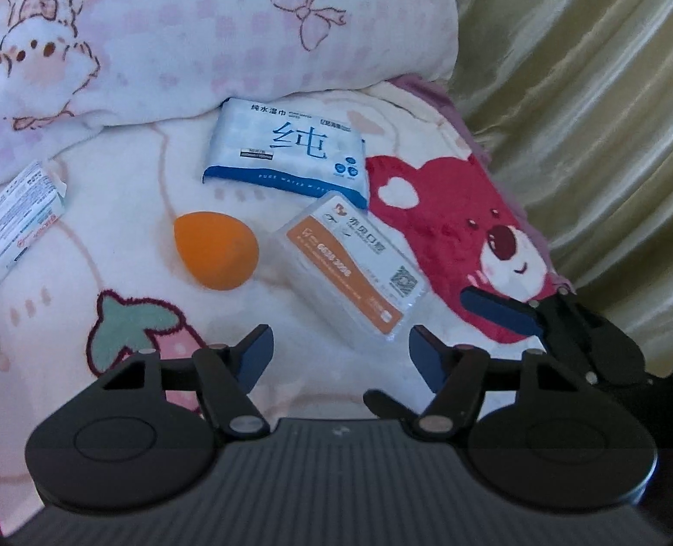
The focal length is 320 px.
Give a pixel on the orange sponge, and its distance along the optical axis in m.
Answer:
(215, 248), 0.157 m

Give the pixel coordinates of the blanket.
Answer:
(119,231)

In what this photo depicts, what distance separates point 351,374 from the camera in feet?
0.61

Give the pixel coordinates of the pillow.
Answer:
[206, 45]

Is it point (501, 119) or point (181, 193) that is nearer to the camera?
point (181, 193)

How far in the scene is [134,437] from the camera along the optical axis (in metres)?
0.05

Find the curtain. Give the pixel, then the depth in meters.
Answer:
(595, 120), 0.387 meters

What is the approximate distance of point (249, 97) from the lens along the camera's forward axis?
227mm

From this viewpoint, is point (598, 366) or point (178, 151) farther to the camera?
point (178, 151)

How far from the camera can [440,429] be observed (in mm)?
60

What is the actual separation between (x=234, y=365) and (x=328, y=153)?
0.17m

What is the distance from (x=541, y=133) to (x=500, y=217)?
34.9cm

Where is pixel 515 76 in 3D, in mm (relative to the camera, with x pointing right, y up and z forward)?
(382, 414, 518)

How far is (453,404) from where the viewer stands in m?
0.07

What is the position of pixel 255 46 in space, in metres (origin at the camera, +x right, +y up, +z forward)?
(-0.061, 0.168, 0.193)

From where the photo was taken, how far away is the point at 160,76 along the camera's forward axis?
169 mm

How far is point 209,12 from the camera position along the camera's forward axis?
0.509 ft

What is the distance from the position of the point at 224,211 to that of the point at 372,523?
18.9 centimetres

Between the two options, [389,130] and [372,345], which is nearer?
[372,345]

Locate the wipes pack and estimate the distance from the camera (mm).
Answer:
(288, 148), 207 mm

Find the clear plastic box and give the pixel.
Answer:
[357, 265]

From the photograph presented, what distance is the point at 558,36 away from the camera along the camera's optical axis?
397mm

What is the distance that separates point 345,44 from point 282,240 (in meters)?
0.19
